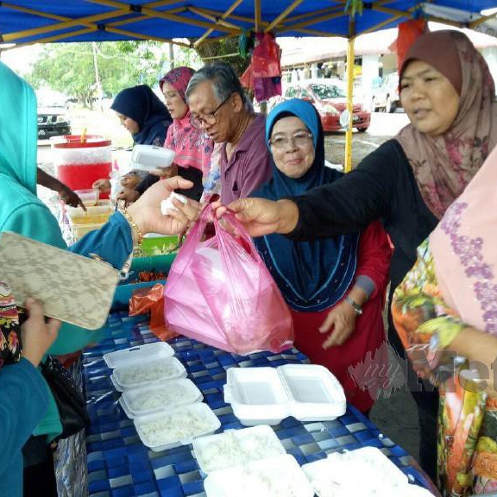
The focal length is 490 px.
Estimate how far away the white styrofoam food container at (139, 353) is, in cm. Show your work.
Edge pixels: (105, 362), (172, 348)
True size ≈ 22.9 cm
Apparent size = √((172 - 105)² + (362 - 348)²) = 68 px
Distance from the camera = focal length · true size / apparent size = 490 · 22.9 / 68 = 165.0 cm
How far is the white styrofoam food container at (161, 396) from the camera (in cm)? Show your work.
Edge pixels: (121, 407), (197, 387)
True size ≈ 21.7 cm
Apparent size = √((197 - 121)² + (407 - 387)²) = 79 px
Distance from the camera = focal length · true size / apparent size = 490 · 21.7 / 79 = 134.6 cm
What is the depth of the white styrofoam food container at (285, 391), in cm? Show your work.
Edge pixels: (224, 398), (343, 390)
True size ≈ 33.0 cm
Apparent size = √((343 - 224)² + (398 - 390)²) = 119 px
Distance from the camera = focal length · true size / apparent size = 490 · 33.0 / 119 = 135.9 cm
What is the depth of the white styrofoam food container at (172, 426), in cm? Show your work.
Edge pixels: (139, 437), (218, 417)
True size ≈ 20.5 cm
Apparent size = √((218 - 139)² + (437 - 417)²) = 81 px
Distance from the camera = focal length · true size / apparent size = 490 · 20.5 / 81 = 124.0 cm
